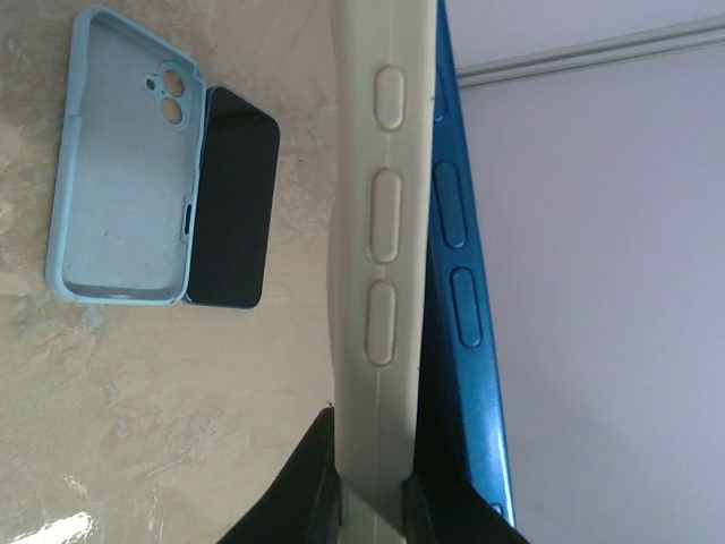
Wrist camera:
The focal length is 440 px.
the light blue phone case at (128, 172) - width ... 7.8 centimetres
